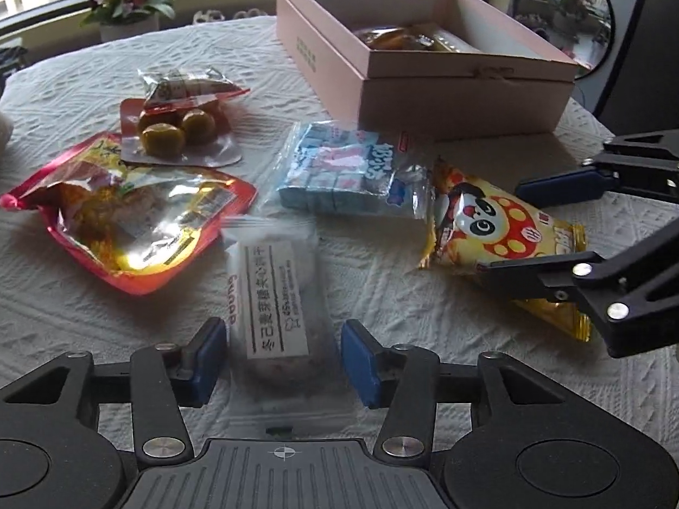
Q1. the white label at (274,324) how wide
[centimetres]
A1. 2.2

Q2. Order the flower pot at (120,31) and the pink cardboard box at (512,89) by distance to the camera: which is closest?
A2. pink cardboard box

